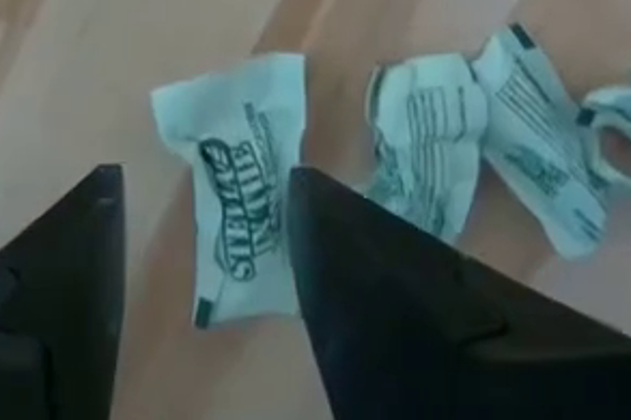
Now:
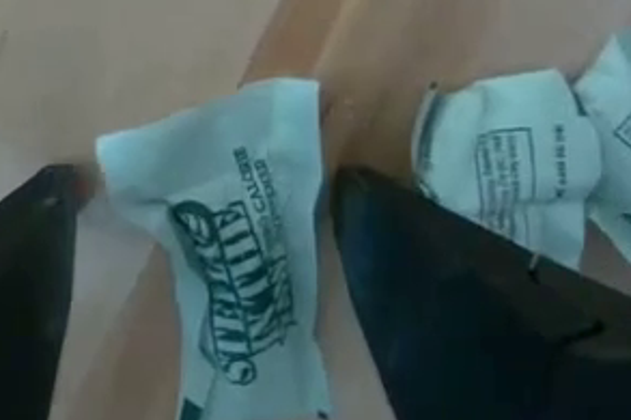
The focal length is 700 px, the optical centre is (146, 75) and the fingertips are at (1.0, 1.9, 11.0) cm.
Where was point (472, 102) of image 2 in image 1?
[405, 73]
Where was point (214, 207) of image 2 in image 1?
[230, 144]
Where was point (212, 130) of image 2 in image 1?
[230, 89]
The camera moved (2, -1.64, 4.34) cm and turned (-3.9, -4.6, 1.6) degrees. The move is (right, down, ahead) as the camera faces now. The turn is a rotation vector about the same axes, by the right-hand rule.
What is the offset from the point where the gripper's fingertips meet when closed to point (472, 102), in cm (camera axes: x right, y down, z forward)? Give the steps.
In image 1: (405, 73)
Lens distortion: small
With the camera's turn undone = (405, 73) rotated by (3.9, 4.6, -1.6) degrees = (471, 16)
Disparity in y = 16 - 102 = -86 px
Pixels from centre = 16 - 75 = -59 px
Depth = (focal length * move down - pixels from centre * move ahead) / disparity = (700 * (-1.64) - (-59) * 4.34) / (-86) = (-1148 - (-256.06)) / (-86) = -891.94 / (-86) = 10.4 cm
Right of the camera = (x - centre x) * depth / focal length = (472 - 146) * 10.4 / 700 = 4.8 cm
Down from the camera = (y - centre y) * depth / focal length = (102 - 75) * 10.4 / 700 = 0.4 cm
Offset = (right, down, depth) - fingertips = (4.8, 0.4, 10.4) - (1.0, 1.9, 11.0) = (3.8, -1.5, -0.6) cm
Between the fingers? maybe
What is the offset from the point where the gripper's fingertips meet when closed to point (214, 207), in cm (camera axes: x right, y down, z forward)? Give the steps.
In image 1: (230, 144)
Lens distortion: small
With the camera's turn undone = (230, 144) rotated by (3.9, 4.6, -1.6) degrees = (288, 94)
Disparity in y = 94 - 207 = -113 px
Pixels from centre = 94 - 75 = 19 px
Depth = (focal length * move down - pixels from centre * move ahead) / disparity = (700 * (-1.64) - 19 * 4.34) / (-113) = (-1148 - 82.46) / (-113) = -1230.46 / (-113) = 10.9 cm
Right of the camera = (x - centre x) * depth / focal length = (214 - 146) * 10.9 / 700 = 1.1 cm
Down from the camera = (y - centre y) * depth / focal length = (207 - 75) * 10.9 / 700 = 2.1 cm
Offset = (right, down, depth) - fingertips = (1.1, 2.1, 10.9) - (1.0, 1.9, 11.0) = (0.1, 0.2, -0.1) cm
Between the fingers? yes
